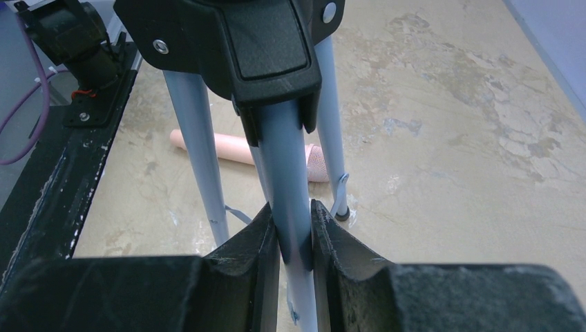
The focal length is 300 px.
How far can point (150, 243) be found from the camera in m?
0.368

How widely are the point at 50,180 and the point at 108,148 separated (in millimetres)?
84

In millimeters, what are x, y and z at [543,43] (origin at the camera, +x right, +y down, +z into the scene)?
(437, -225, 530)

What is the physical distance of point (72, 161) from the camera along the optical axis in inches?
16.99

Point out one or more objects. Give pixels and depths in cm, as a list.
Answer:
- stand [287,159]: 9.0 cm
- black tripod hub [235,41]: 7.4 cm

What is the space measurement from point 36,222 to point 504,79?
0.716m

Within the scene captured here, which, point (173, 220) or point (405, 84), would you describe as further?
point (405, 84)

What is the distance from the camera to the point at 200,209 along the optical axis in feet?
1.275

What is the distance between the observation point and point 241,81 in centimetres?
7.2

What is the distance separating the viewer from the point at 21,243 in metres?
0.367

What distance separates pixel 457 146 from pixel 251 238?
0.411m

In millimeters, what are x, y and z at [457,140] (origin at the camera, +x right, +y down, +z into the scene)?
(227, -42, 428)

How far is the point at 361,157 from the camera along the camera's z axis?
420mm

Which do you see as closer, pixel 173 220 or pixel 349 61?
pixel 173 220

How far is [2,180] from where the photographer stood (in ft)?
1.359

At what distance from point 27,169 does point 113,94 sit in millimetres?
162

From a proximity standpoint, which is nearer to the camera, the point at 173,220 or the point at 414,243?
the point at 414,243

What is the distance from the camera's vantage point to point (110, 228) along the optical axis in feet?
1.247
